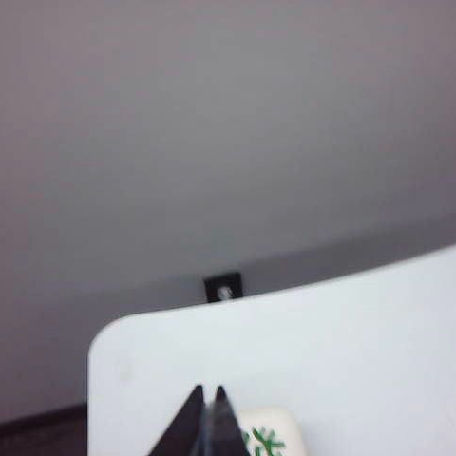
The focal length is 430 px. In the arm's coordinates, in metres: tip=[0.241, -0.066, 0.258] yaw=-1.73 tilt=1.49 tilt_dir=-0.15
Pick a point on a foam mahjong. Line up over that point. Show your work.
Foam mahjong: at (265, 440)
Going straight down, the gripper lands: below the image
Error right in the image: about -0.005 m
Error up in the image: about 0.142 m
Image right, in the arm's axes = (cos(yaw), sin(yaw)) = (cos(-1.73), sin(-1.73)) = (-0.159, -0.987)
Image up, in the arm's axes = (-sin(yaw), cos(yaw)) = (0.987, -0.159)
Move = error right * image right + error up * image up = -0.005 * (-0.159, -0.987) + 0.142 * (0.987, -0.159) = (0.141, -0.018) m
Goal = tip + move = (0.241, -0.066) + (0.141, -0.018) = (0.382, -0.084) m
Distance to move = sqrt(0.141^2 + (-0.018)^2) = 0.142 m
Lined up to begin with (within 0.02 m)? 0.142 >= 0.02, so no
